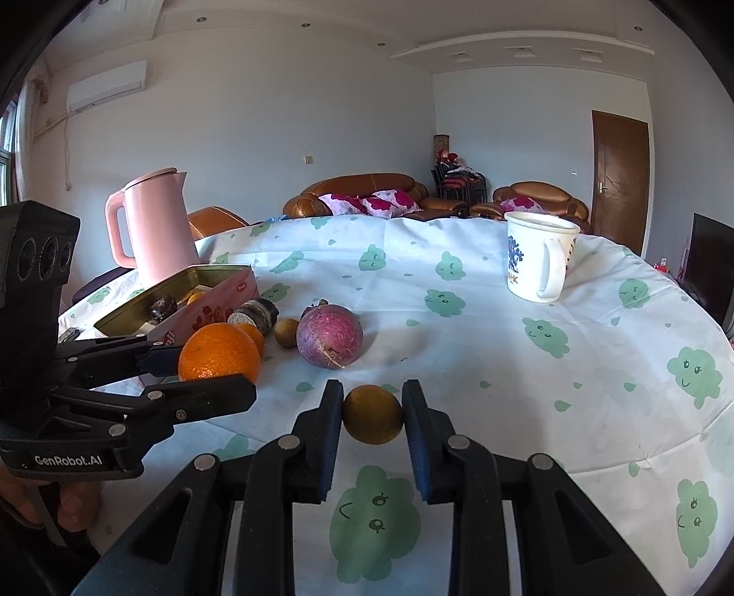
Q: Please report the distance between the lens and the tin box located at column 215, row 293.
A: around 27.8 cm
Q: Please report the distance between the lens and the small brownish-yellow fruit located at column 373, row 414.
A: around 10.7 cm
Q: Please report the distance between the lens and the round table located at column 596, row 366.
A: around 18.6 cm
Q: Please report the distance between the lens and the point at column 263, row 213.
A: around 259.3 cm
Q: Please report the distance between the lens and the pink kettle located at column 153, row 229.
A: around 38.6 cm
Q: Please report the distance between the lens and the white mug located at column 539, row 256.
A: around 26.9 cm
